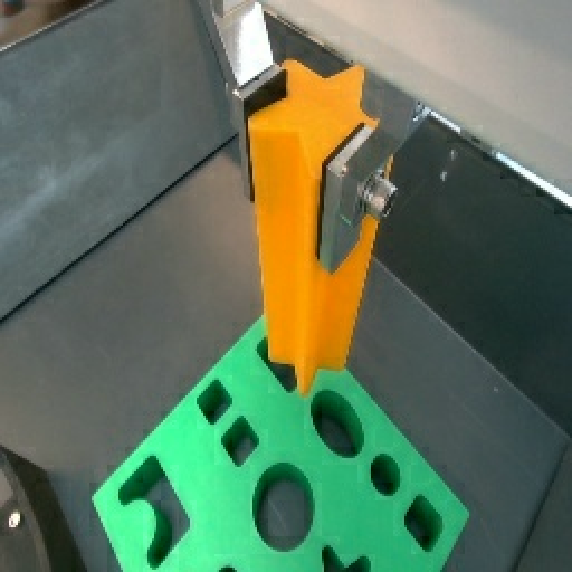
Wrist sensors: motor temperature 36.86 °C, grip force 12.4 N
1. Say which is more distant from the camera: pixel (351, 472) or the peg at (302, 271).
pixel (351, 472)
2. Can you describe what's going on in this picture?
A gripper with metal jaws is holding a long orange piece with a star-shaped end above a green board. The board has holes of various shapes, including round, oval and squarish ones. It rests on a dark grey surface with dark panels around it.
3. Please compute the straight-line distance between pixel (418, 246) and the peg at (302, 271). [m]
0.292
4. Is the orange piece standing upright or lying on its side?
The orange piece is being held upright.
5. Can you tell if pixel (311, 94) is closer to the camera than pixel (99, 164)? Reply YES or NO.
YES
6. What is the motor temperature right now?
36.86 °C
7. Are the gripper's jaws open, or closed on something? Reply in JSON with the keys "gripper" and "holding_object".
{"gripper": "closed", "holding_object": true}
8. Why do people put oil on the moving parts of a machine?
Oil reduces friction, so the parts move smoothly and wear out more slowly.
